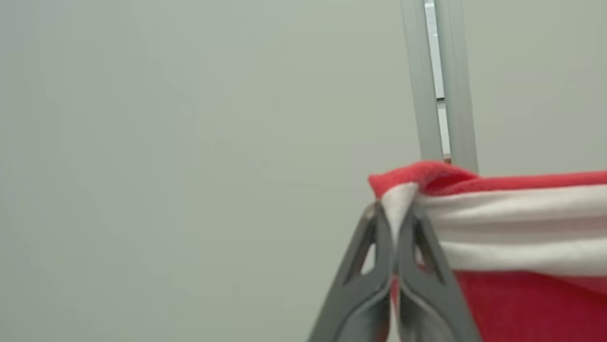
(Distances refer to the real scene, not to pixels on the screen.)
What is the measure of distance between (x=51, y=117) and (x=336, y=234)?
0.417 m

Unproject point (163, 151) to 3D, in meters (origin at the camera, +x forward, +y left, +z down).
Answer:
(0.659, 0.187, -0.026)

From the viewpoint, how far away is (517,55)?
0.605 m

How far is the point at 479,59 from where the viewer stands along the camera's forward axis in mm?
610

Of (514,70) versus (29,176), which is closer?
(514,70)

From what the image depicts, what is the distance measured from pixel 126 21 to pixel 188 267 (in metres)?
0.343

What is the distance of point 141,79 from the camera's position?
2.157 ft

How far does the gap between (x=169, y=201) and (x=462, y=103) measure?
43.1 centimetres

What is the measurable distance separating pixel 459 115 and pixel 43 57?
0.570 m

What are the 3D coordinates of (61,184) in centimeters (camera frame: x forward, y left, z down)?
(67.3, 32.6, 2.0)

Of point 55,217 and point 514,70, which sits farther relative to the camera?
point 55,217

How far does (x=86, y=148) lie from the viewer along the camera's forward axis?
66.8 centimetres

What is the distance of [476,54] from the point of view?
2.003ft

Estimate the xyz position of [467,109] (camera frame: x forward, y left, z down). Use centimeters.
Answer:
(61.5, -23.0, -8.7)

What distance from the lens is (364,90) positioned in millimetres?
631

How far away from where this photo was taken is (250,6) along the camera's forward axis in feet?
2.103

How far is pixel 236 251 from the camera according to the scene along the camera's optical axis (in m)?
0.653

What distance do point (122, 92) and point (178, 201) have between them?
0.536 feet

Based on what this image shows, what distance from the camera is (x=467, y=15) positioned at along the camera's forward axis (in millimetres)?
610

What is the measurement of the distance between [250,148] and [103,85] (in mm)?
212
